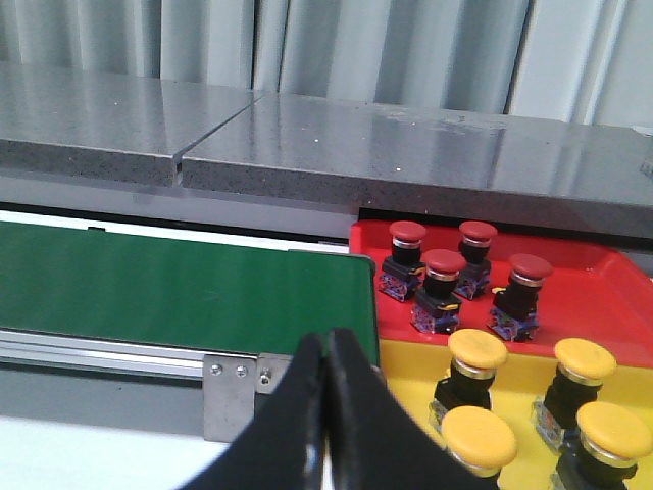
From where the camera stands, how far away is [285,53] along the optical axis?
3.966ft

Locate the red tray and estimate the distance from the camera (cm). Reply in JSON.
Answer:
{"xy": [603, 281], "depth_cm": 59.2}

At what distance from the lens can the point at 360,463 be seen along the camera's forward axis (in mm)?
66

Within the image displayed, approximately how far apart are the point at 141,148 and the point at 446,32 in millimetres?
849

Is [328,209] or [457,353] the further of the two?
[328,209]

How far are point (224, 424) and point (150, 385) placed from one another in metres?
0.08

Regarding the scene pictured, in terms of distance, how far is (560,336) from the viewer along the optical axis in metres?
0.48

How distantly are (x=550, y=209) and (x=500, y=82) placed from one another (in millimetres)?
681

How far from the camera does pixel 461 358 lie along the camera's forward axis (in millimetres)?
320

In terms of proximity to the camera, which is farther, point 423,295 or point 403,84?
point 403,84

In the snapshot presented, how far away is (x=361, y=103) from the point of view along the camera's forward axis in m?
1.12

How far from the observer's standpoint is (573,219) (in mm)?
589

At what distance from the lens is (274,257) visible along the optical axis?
1.420ft

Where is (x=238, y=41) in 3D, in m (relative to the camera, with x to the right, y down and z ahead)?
(-0.202, -0.455, 1.199)

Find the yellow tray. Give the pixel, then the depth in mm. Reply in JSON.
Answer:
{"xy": [409, 383], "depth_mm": 403}

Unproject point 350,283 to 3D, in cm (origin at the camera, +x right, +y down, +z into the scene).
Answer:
(2.2, 4.0, 40.5)

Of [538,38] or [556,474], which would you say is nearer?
[556,474]

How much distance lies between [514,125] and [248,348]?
88.1 cm

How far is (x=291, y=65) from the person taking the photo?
1219 mm
